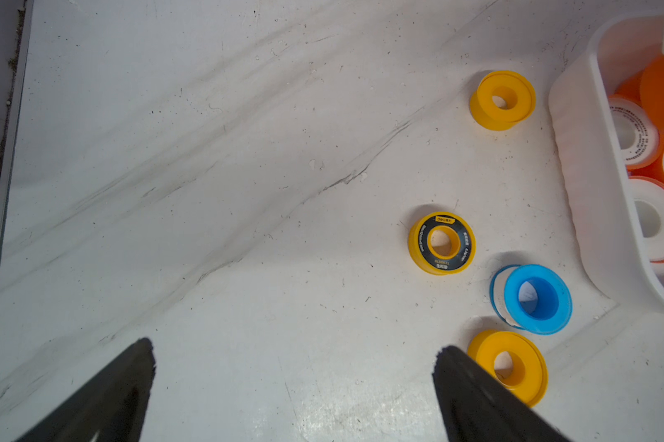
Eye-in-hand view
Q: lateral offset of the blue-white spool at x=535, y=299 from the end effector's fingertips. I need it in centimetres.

Right: 21 centimetres

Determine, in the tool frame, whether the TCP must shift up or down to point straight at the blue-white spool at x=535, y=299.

Down

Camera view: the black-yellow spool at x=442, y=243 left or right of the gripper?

Right

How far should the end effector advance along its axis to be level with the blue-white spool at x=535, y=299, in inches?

5 inches

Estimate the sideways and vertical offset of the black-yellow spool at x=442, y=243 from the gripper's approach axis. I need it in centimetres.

Right: 13 centimetres, down: 7 centimetres

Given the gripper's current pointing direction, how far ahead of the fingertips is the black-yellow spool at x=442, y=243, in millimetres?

164 millimetres

